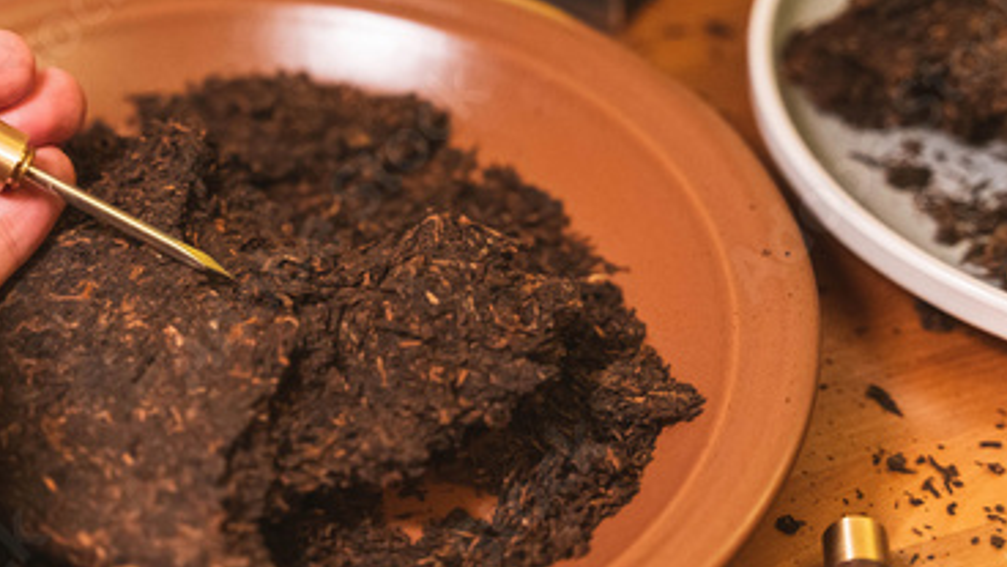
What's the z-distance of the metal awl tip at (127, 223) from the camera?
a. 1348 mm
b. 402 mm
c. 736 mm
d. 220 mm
b. 402 mm

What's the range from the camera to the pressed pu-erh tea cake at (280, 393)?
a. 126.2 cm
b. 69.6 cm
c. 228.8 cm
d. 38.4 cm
d. 38.4 cm

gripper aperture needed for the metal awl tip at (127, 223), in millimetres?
4 mm

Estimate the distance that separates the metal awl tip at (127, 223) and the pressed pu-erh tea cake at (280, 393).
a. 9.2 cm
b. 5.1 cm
b. 5.1 cm

